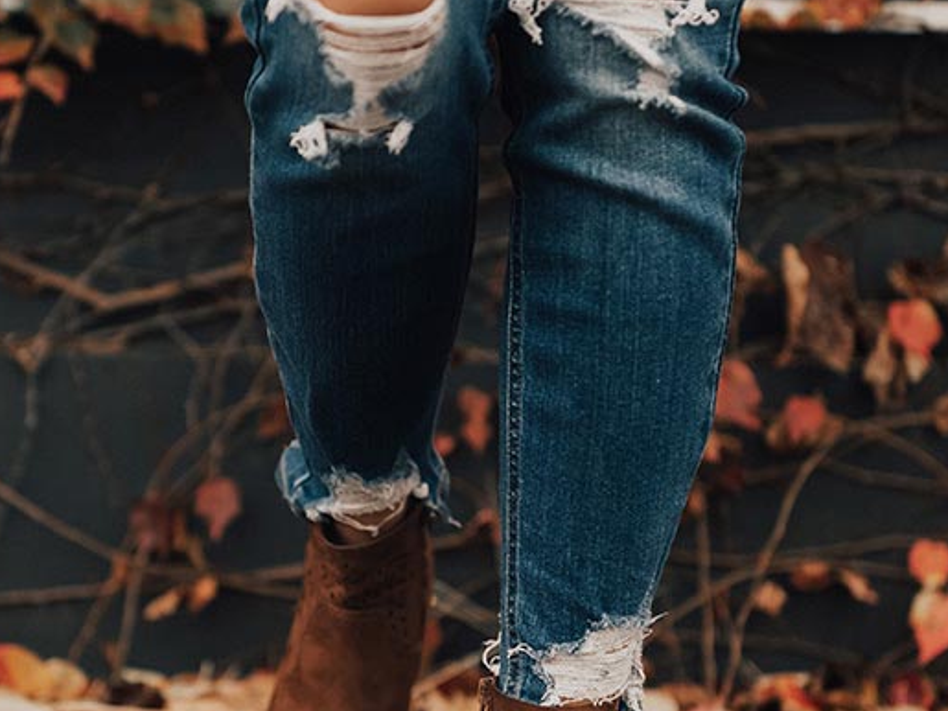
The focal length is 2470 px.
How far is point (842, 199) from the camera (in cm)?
192.0
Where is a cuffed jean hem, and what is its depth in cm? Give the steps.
Location: (361, 489)
Edges: (277, 485), (448, 490)
Size in the image = sqrt((448 - 277)^2 + (490 - 485)^2) = 171 px
Real size ≈ 9.9 cm
Depth = focal length * real size / size in the image = 2470 * 9.9 / 171 = 143.0 cm
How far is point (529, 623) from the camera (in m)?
1.286
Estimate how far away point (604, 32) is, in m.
1.224
